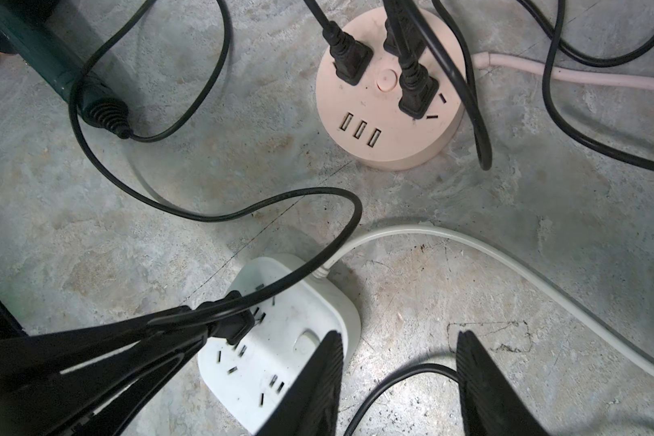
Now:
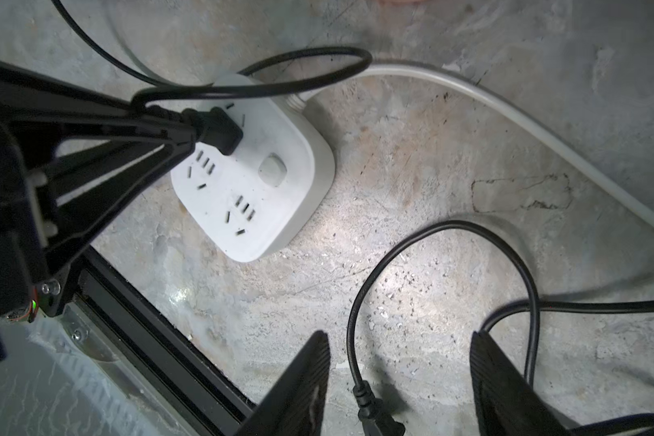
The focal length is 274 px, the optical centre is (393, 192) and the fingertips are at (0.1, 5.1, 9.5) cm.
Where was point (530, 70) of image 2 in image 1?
[489, 231]
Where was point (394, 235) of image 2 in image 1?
[378, 372]
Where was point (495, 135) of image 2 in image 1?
[465, 283]
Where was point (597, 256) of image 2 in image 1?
[558, 398]
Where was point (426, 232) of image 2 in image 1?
[407, 373]
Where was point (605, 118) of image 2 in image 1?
[552, 275]
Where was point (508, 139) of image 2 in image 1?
[476, 287]
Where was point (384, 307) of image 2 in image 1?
out of view
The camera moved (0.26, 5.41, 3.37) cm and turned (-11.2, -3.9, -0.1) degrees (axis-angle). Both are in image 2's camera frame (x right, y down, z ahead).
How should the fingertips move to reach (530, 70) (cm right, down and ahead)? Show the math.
Match in image 1: (489, 231)
Lens distortion: small, but non-square pixels can throw off triangulation
Depth: about 15.8 cm
Right of the camera: about 7.9 cm
Down from the camera: about -6.5 cm
Offset = (right, down, depth) - fingertips = (7.9, -6.5, 15.8) - (0.1, 5.1, 9.5) = (7.8, -11.6, 6.3) cm
Between the fingers? no
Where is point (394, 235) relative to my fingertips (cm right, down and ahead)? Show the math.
Match in image 1: (378, 372)
Lens distortion: small, but non-square pixels can throw off triangulation
Depth: about 18.5 cm
Right of the camera: about 0.1 cm
Down from the camera: about 2.7 cm
Offset = (right, down, depth) - fingertips = (0.1, 2.7, 18.5) - (0.1, 5.1, 9.5) = (0.0, -2.4, 9.0) cm
Between the fingers? no
